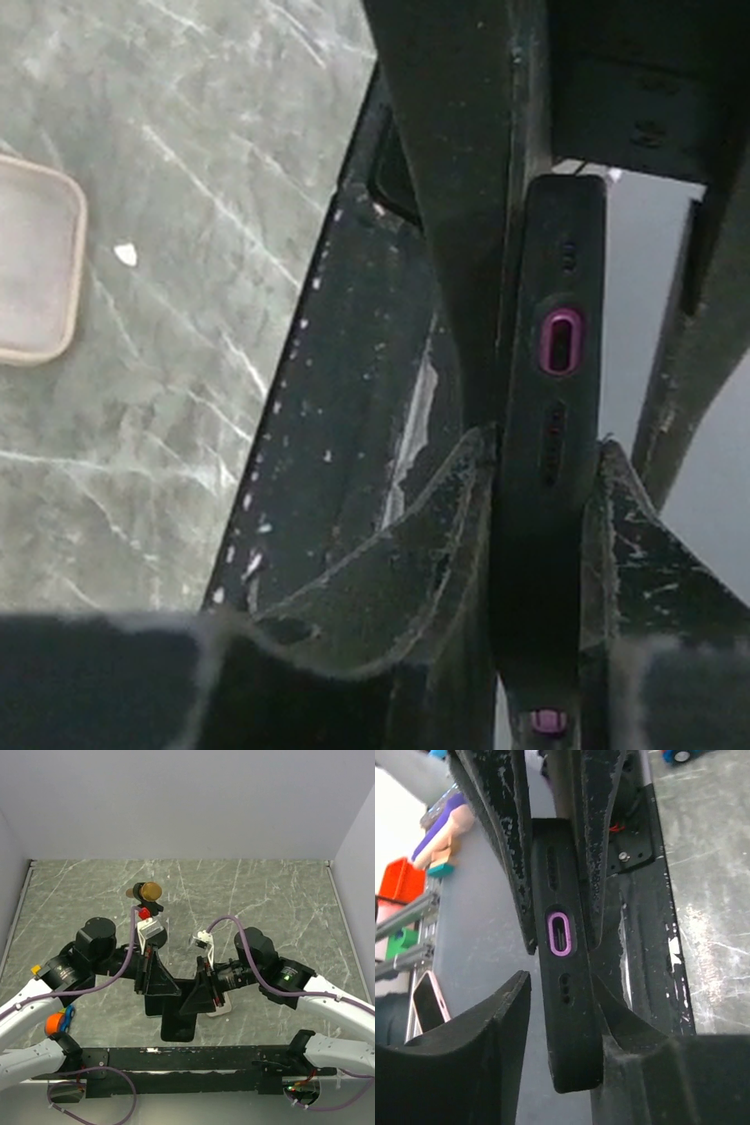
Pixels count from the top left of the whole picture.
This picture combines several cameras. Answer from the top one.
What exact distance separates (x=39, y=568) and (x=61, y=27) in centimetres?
21.4

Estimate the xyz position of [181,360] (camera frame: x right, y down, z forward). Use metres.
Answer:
(-0.074, -0.006, 0.413)

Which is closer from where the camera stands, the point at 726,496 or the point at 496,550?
the point at 496,550

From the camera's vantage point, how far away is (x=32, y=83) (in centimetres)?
40.9

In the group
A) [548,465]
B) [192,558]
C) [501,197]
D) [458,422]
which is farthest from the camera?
[458,422]

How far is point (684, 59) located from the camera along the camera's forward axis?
5.49 inches

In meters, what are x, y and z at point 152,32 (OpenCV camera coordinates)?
(-0.093, -0.149, 0.443)

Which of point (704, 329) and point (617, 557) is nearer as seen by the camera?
point (617, 557)

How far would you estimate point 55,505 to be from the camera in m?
0.38

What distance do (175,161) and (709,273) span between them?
330mm

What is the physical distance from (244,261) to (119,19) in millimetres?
115

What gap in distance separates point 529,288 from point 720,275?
0.03 m

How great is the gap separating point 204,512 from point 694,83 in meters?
0.30

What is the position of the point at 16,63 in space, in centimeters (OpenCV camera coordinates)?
(-13.5, -12.2, 40.8)

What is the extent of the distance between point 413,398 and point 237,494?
3.75 inches

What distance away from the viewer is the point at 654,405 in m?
0.16

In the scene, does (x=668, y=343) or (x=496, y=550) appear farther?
(x=668, y=343)

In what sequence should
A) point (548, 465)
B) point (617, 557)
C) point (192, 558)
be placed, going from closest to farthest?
point (617, 557)
point (548, 465)
point (192, 558)

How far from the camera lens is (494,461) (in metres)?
0.13

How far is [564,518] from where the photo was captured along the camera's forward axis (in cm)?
10.5

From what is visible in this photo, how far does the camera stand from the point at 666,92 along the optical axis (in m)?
0.15

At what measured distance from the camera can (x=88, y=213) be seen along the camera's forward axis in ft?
1.34

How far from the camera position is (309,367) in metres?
0.44
